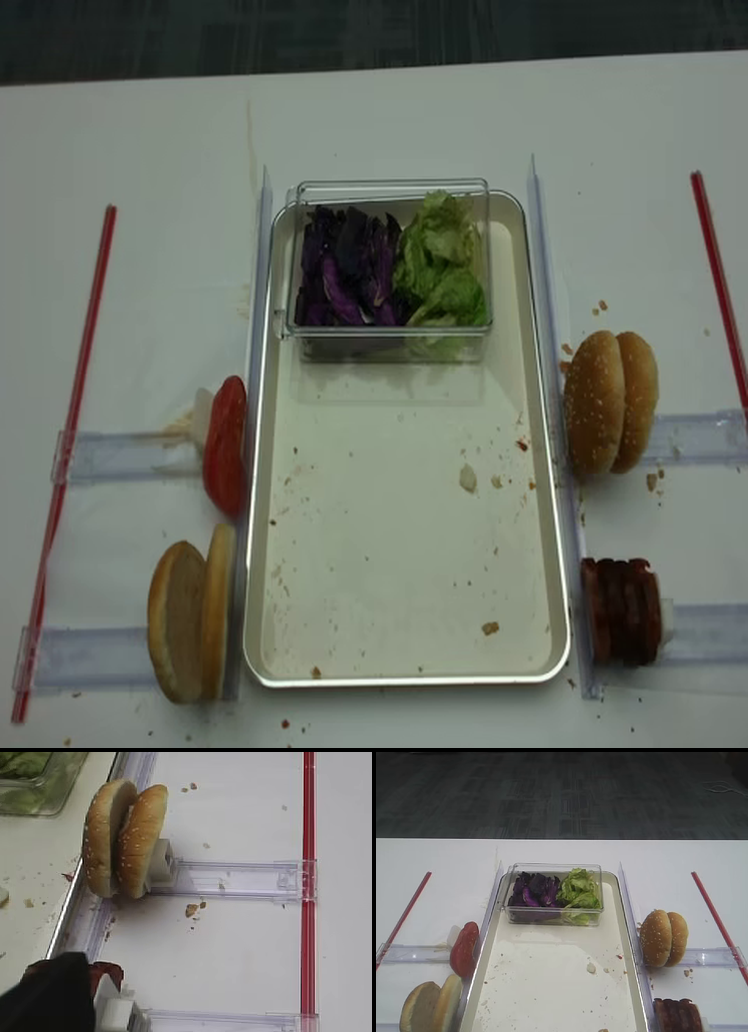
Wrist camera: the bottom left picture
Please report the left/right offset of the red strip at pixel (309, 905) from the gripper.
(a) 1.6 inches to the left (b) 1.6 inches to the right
(b)
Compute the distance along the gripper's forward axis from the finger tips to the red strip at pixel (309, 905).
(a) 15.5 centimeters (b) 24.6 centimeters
(b)
